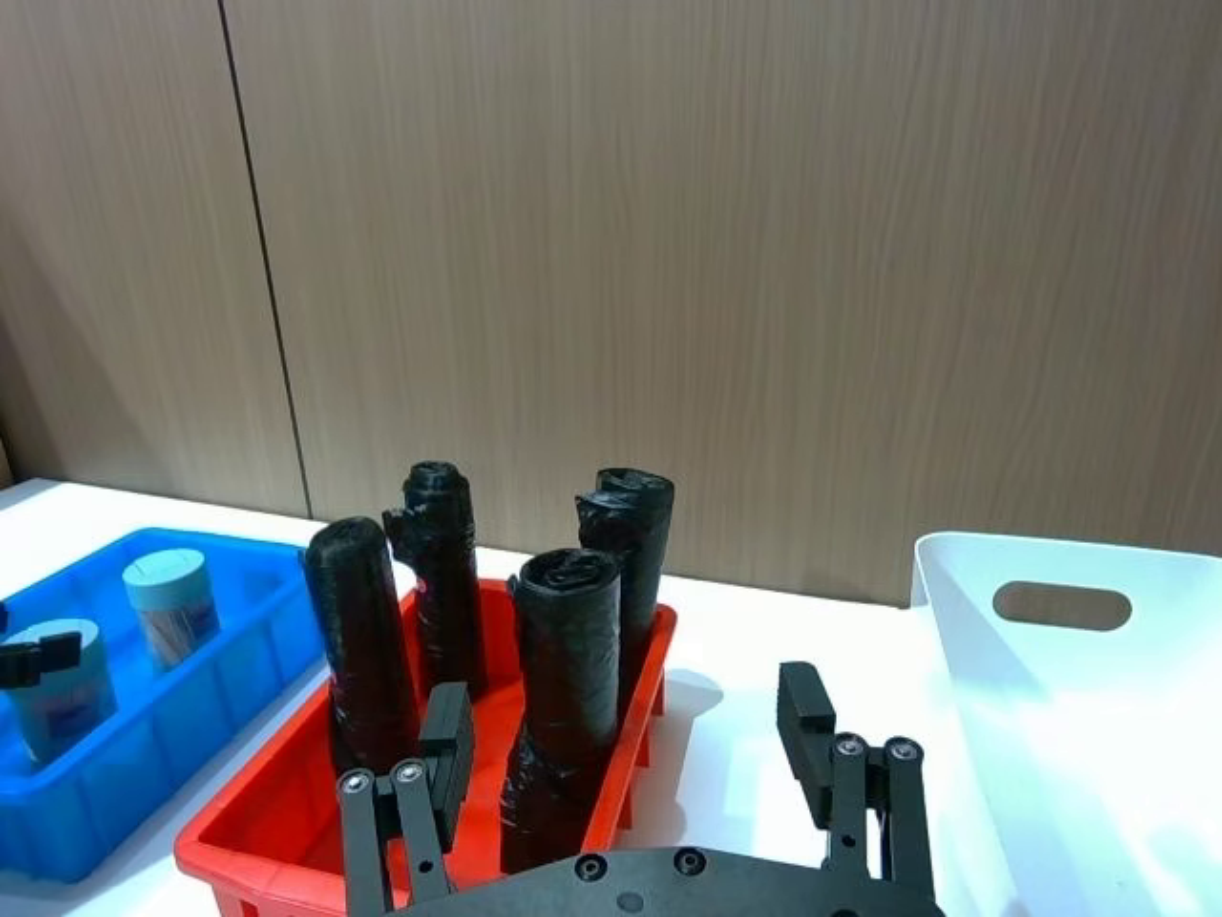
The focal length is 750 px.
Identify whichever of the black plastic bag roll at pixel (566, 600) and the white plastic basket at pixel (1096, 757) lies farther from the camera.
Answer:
white plastic basket
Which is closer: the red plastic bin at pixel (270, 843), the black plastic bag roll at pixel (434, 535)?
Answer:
red plastic bin
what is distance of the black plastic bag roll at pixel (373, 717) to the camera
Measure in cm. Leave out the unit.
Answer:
38.4
